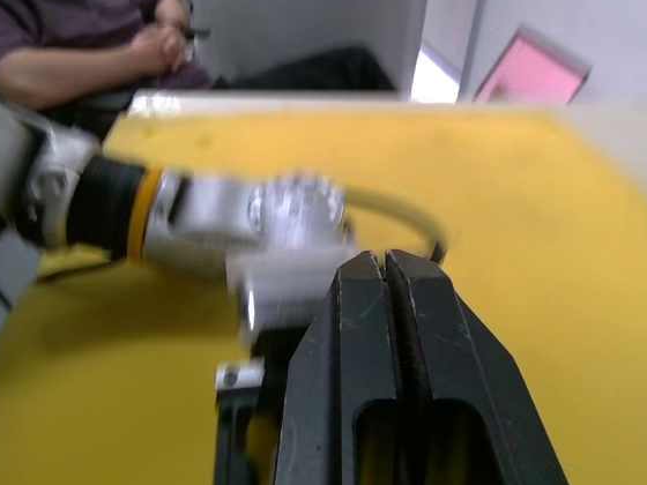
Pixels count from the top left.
Estimate how far from the lens point (25, 131) is.
[A] 38.4 centimeters [B] 23.2 centimeters
[B]
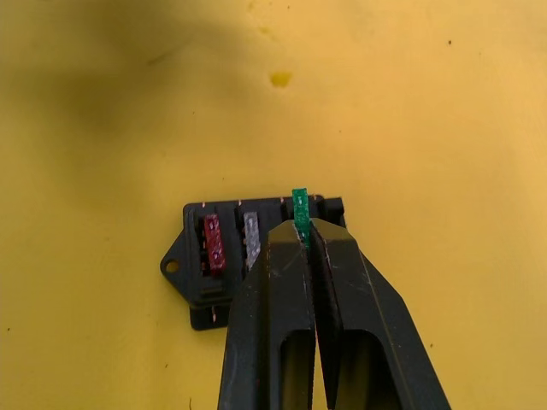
Estimate how far from the lens point (197, 250) is.
[A] 20.6 centimeters [B] 7.9 centimeters [C] 12.8 centimeters [D] 4.9 centimeters
[C]
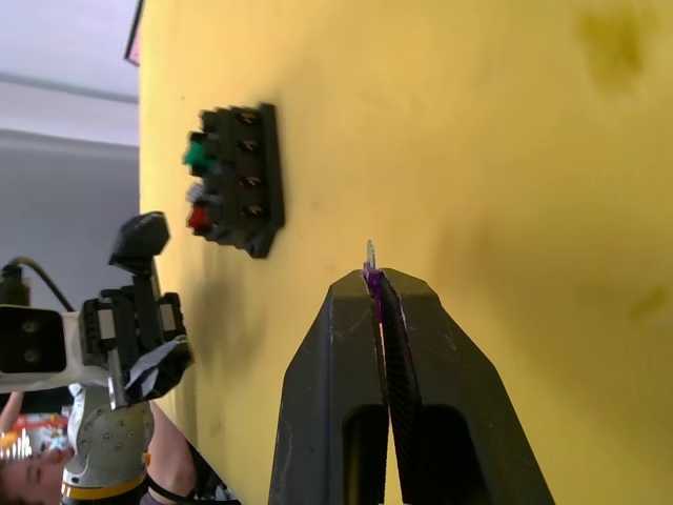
Estimate how far from the lens point (129, 298) is.
[A] 26.4 centimeters [B] 64.8 centimeters [C] 41.4 centimeters
[A]
